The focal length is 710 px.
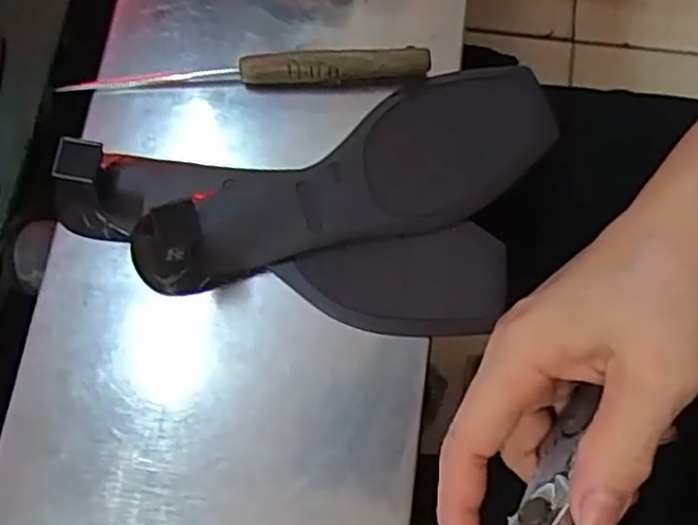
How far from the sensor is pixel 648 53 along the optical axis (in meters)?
1.31

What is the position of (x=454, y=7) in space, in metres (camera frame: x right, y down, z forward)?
(0.061, -0.149, 0.415)

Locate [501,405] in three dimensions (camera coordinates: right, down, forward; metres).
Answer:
(0.055, 0.052, 0.257)

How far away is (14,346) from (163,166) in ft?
0.42

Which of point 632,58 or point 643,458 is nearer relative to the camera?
point 643,458

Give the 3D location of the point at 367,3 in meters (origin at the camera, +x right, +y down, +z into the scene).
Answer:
(0.010, -0.146, 0.402)

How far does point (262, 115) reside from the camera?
14.98 inches

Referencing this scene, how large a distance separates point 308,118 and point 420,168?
68 millimetres

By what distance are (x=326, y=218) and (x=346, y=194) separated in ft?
0.05

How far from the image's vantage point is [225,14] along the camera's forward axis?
40.0cm

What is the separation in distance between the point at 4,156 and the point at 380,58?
0.22m

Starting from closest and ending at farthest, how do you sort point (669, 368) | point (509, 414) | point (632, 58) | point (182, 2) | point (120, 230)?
point (669, 368) < point (509, 414) < point (120, 230) < point (182, 2) < point (632, 58)

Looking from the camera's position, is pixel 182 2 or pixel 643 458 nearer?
pixel 643 458

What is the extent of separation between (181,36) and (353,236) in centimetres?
15.6

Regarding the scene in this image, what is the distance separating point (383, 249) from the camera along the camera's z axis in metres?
0.36

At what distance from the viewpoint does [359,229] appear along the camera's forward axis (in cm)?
35.4

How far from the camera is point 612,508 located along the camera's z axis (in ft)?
0.79

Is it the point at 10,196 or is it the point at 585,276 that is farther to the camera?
the point at 10,196

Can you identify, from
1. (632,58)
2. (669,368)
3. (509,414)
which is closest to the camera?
(669,368)

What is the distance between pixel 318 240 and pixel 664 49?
117.8 cm

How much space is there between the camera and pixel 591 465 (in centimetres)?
24.1

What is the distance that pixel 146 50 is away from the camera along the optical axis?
40.0 centimetres

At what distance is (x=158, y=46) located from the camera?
401 millimetres
